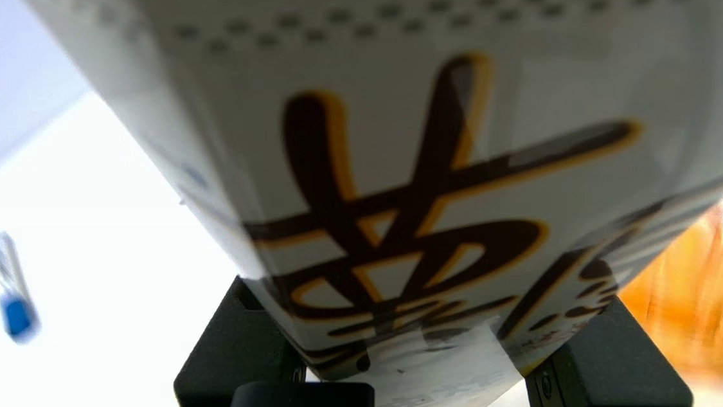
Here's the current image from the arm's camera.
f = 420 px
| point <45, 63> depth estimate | 541mm. |
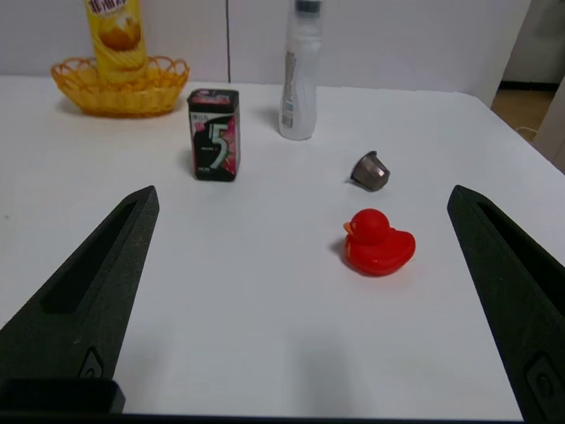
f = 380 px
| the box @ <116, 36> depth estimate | 441mm. |
